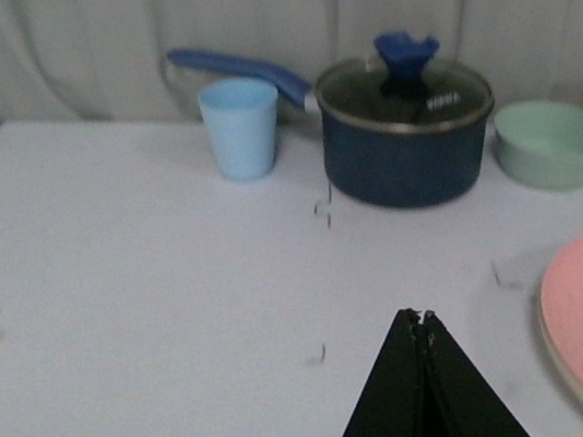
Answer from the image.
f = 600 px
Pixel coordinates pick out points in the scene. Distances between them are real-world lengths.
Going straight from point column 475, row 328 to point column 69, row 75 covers 0.528 m.
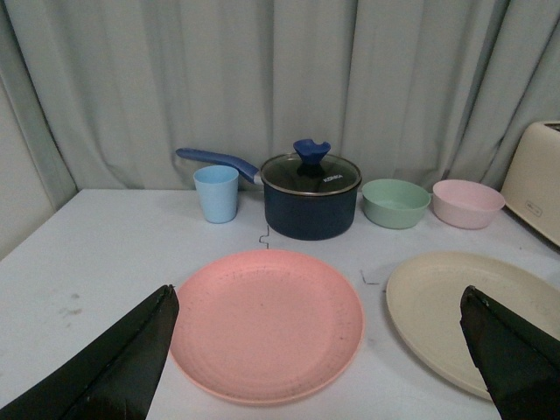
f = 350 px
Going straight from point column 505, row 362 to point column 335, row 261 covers 0.456 m.
